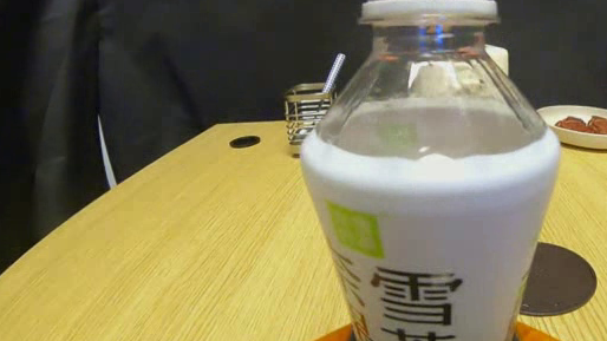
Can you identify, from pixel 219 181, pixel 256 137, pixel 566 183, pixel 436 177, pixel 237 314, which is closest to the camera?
pixel 436 177

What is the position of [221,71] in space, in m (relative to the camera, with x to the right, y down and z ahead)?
(-0.194, -0.244, 0.828)

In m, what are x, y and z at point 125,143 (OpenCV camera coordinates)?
(-0.493, -0.079, 0.972)

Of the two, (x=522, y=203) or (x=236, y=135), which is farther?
(x=236, y=135)

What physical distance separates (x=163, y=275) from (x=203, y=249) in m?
0.053

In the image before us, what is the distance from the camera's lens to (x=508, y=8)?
1.987 feet

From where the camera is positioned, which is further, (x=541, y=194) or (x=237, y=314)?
(x=237, y=314)

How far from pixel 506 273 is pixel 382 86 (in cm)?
5.6

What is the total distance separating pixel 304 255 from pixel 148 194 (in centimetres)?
29.1

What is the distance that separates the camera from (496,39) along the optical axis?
63.6cm

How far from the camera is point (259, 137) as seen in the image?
0.706 metres

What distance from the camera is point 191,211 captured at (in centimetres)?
45.0

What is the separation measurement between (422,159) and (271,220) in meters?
0.346

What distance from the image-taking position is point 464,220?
68mm

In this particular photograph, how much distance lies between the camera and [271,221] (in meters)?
0.402

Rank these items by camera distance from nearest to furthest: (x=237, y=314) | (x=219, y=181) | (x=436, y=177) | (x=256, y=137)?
(x=436, y=177) < (x=237, y=314) < (x=219, y=181) < (x=256, y=137)

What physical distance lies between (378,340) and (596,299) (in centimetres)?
21.4

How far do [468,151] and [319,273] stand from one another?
10.25 inches

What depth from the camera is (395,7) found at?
7.8cm

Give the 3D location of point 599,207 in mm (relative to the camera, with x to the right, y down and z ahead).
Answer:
(293, 45, 305)

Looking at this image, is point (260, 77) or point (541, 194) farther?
point (260, 77)

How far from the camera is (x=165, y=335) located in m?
0.256

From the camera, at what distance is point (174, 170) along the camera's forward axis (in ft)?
1.946
